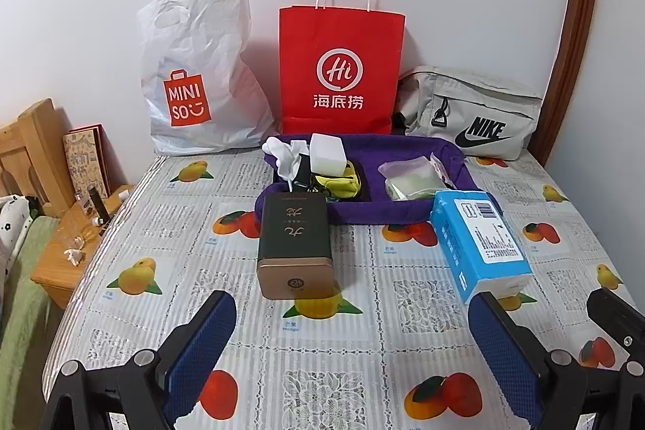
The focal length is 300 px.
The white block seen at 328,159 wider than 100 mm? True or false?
false
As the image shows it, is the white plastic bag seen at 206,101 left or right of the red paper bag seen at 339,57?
left
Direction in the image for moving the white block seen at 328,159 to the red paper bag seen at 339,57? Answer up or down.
up
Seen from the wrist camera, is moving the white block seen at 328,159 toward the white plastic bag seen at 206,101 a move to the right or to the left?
left
